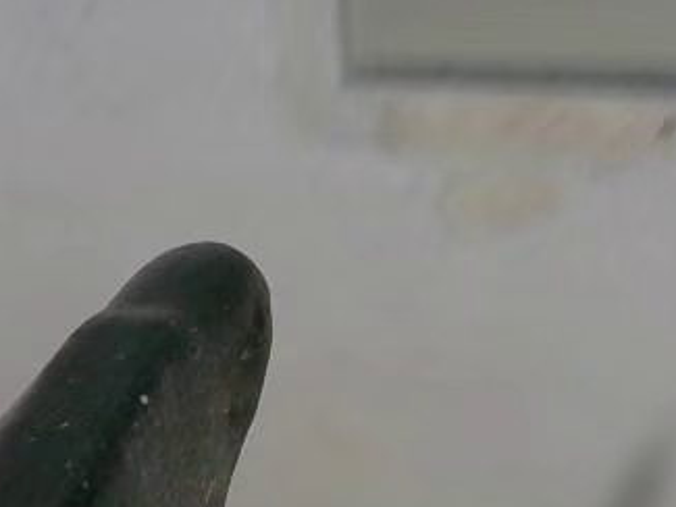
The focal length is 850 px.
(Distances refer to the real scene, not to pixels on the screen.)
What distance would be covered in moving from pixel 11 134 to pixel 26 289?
2.09 inches

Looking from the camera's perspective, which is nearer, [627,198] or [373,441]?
[627,198]

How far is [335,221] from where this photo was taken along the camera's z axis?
9.92 inches

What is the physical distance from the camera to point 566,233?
24.6cm

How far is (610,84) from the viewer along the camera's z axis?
0.218m

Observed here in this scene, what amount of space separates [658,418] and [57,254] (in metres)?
0.201

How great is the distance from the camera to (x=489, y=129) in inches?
9.04

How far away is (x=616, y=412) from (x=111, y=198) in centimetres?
17.6

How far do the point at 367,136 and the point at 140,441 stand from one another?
0.570 ft

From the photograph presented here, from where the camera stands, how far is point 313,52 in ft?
0.734

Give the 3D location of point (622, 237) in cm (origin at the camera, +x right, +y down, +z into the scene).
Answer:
(8.4, -0.5, 24.4)

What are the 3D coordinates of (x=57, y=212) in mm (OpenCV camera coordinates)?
(-80, -12, 260)

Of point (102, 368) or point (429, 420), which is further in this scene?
point (429, 420)

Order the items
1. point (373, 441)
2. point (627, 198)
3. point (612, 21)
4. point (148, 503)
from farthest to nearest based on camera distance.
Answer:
point (373, 441), point (627, 198), point (612, 21), point (148, 503)

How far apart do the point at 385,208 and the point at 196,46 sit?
0.068 meters

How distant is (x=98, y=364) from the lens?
0.075 m

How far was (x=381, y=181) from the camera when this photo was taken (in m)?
0.243

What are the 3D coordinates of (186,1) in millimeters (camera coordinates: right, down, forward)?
(-38, -64, 220)

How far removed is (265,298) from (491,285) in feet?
0.534

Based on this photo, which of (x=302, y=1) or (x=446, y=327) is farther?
(x=446, y=327)

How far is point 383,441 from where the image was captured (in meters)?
0.300

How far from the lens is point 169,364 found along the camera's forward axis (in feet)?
0.251

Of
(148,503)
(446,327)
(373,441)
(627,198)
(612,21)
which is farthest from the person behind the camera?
(373,441)
